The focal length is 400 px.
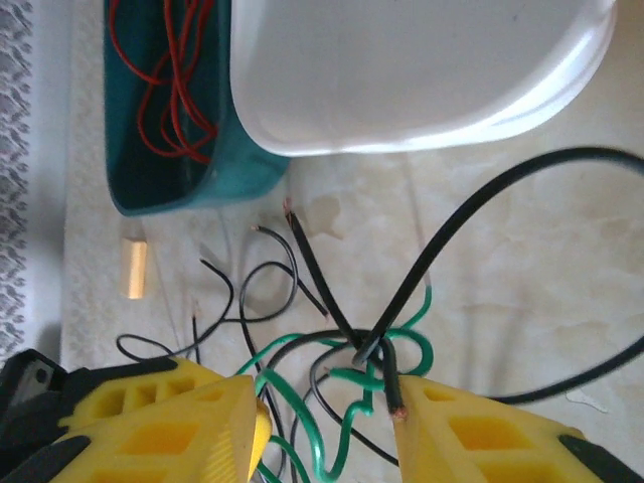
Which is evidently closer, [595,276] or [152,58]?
[595,276]

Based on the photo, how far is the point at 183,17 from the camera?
0.341 metres

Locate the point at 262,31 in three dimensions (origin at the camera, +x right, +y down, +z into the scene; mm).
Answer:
(-31, -111, 204)

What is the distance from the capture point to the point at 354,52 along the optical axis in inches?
8.83

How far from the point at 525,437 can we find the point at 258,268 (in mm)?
235

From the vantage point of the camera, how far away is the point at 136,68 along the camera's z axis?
280 mm

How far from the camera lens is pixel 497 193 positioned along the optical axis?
0.177 m

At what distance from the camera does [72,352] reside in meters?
0.570

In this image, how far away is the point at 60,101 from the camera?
63.1cm

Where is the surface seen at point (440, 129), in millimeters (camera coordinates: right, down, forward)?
(37, -37, 125)

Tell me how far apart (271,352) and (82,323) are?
400mm

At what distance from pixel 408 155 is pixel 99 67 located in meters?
0.477

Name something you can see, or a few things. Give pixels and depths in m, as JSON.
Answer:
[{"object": "white tray", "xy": [403, 70], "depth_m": 0.206}, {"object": "table", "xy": [523, 302], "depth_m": 0.170}]

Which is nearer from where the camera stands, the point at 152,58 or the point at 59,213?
the point at 152,58

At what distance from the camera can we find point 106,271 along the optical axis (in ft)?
1.589

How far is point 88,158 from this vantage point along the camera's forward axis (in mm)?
527

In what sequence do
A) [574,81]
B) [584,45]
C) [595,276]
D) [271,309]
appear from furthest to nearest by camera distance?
[271,309]
[595,276]
[574,81]
[584,45]

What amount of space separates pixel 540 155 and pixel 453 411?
134mm
